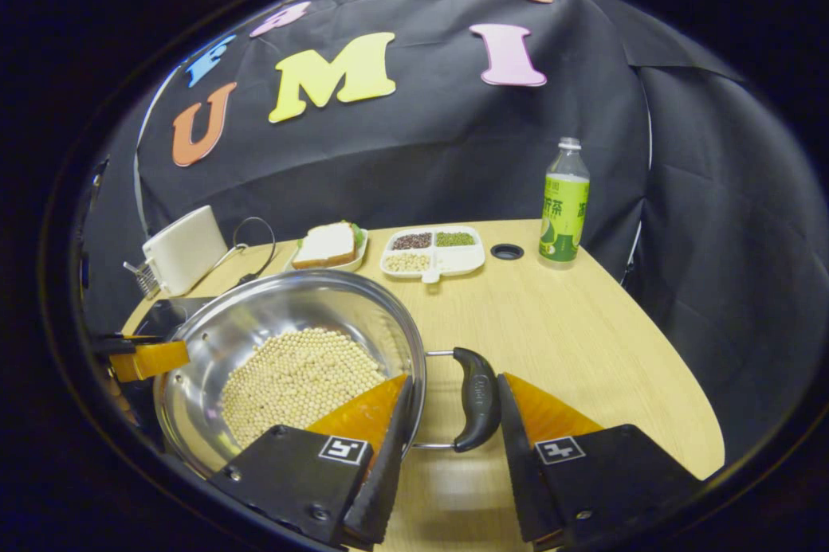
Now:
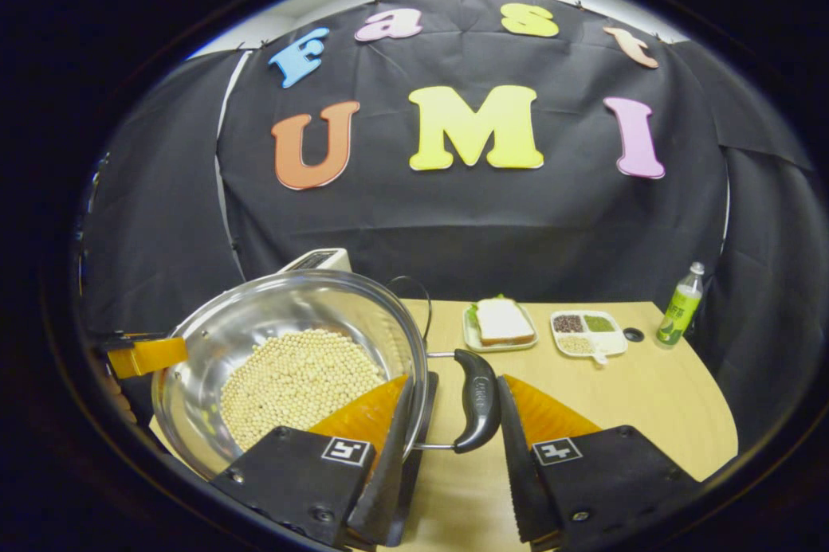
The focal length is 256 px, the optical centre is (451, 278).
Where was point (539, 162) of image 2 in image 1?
[390, 89]
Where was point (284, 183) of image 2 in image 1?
[177, 163]
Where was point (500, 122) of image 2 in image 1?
[353, 64]
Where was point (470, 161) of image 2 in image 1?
[321, 102]
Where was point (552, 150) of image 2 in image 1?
[406, 76]
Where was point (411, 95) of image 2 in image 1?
[278, 65]
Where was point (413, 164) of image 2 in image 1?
[271, 118]
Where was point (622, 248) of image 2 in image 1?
[505, 163]
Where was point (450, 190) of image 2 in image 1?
[305, 133]
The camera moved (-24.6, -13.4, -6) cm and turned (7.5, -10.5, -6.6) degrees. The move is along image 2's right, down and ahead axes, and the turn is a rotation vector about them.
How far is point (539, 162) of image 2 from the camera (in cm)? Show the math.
Match in image 1: (390, 89)
Lens distortion: too large to triangulate
Estimated depth ≈ 61.4 cm
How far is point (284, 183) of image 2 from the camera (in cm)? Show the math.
Match in image 1: (177, 163)
Lens distortion: too large to triangulate
Estimated depth ≈ 62.8 cm
